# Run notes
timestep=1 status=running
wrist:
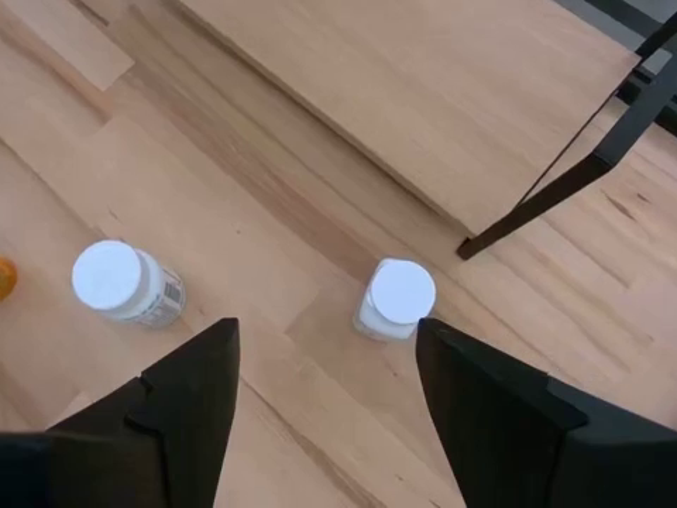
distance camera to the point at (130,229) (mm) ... 367
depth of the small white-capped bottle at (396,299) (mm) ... 282
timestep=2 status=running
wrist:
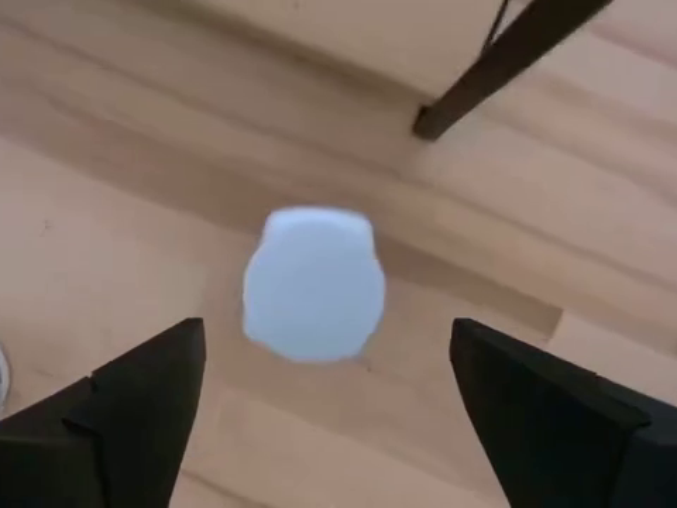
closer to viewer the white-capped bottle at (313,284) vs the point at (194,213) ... white-capped bottle at (313,284)
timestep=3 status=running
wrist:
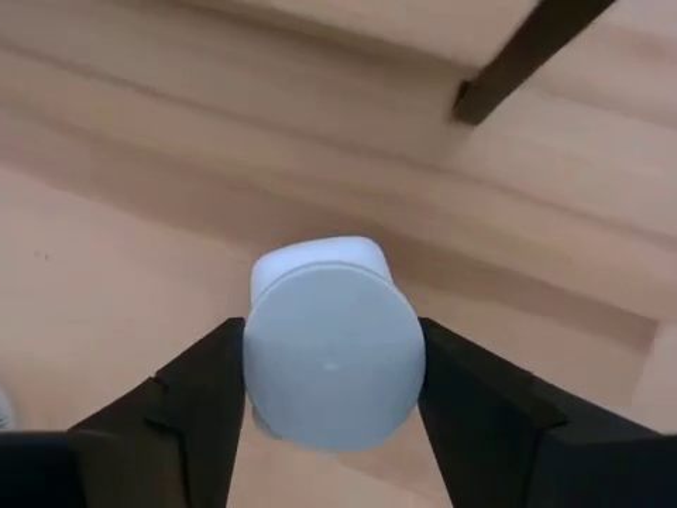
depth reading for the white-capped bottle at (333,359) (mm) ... 95
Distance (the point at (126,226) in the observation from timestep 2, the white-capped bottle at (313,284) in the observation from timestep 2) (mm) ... 125
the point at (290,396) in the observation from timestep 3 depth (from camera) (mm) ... 96
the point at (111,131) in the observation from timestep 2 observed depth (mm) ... 204
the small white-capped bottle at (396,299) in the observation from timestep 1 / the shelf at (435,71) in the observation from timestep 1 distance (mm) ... 193
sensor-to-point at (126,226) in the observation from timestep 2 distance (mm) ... 206
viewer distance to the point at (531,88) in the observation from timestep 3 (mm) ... 173
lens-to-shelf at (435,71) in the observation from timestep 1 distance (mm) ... 366
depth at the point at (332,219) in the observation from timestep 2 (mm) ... 130
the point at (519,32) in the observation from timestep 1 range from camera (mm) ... 378
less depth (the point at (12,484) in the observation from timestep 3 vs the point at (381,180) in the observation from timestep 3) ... point at (12,484) in the observation from timestep 3
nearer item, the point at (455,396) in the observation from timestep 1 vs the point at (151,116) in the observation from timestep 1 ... point at (455,396) in the observation from timestep 1
